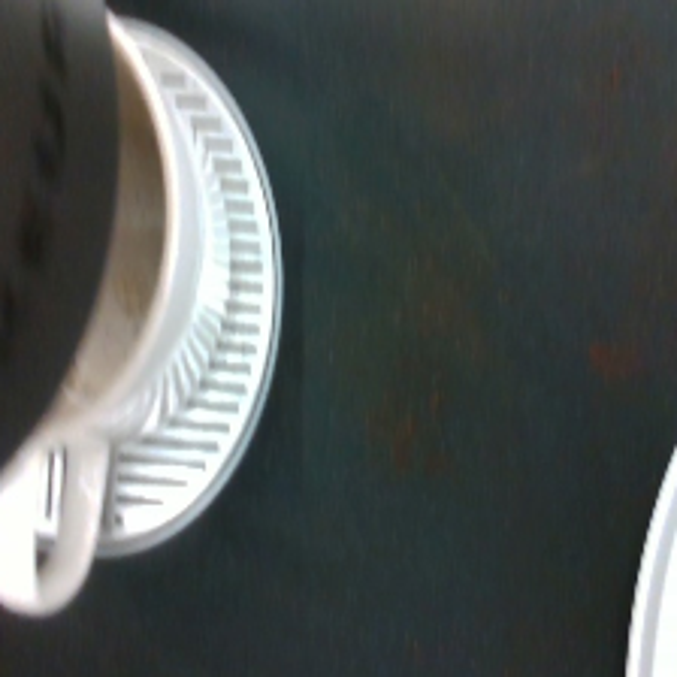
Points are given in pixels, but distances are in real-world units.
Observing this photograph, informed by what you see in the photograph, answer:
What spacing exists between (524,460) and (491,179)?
88 mm

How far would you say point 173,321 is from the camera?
24.9 centimetres

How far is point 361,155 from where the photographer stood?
34.7cm

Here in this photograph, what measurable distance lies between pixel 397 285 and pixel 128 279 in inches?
4.70

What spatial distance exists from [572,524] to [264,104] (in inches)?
7.57

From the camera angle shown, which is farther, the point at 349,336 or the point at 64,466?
the point at 349,336

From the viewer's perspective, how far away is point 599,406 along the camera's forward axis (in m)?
0.34

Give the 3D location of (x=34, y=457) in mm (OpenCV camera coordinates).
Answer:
(-99, 25, 235)

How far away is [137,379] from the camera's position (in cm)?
23.3

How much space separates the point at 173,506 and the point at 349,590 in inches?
3.27

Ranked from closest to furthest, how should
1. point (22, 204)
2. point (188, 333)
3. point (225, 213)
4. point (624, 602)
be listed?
point (22, 204) < point (188, 333) < point (225, 213) < point (624, 602)

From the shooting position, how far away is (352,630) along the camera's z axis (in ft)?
1.11

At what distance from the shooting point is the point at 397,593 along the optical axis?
13.36 inches

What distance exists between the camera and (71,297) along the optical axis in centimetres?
13.2

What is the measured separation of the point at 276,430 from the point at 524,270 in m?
0.12

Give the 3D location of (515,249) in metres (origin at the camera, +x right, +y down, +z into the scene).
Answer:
(0.077, -0.028, 0.347)

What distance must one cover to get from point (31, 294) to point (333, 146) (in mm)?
238

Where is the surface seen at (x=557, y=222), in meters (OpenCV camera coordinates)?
(0.097, -0.036, 0.347)

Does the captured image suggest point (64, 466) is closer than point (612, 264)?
Yes

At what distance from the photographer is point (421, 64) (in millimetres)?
349

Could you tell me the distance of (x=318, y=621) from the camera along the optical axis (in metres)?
0.34

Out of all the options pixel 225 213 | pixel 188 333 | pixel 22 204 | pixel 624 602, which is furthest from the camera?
pixel 624 602

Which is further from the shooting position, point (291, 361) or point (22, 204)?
point (291, 361)
